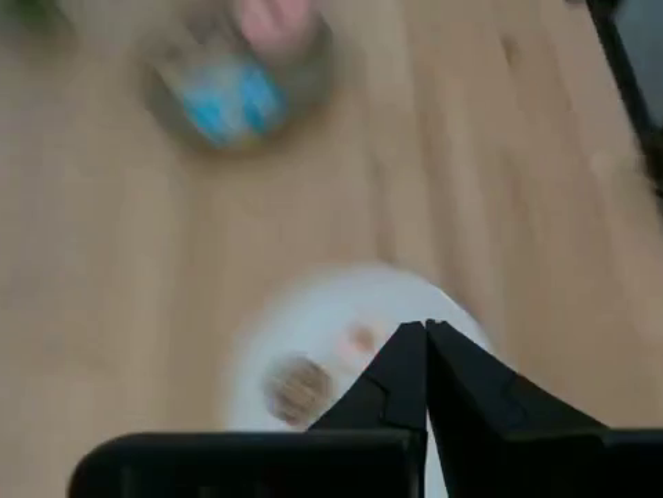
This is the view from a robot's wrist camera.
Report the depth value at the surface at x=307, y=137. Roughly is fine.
425 mm.
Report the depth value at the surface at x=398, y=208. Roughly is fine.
385 mm.
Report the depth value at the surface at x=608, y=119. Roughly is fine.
387 mm.
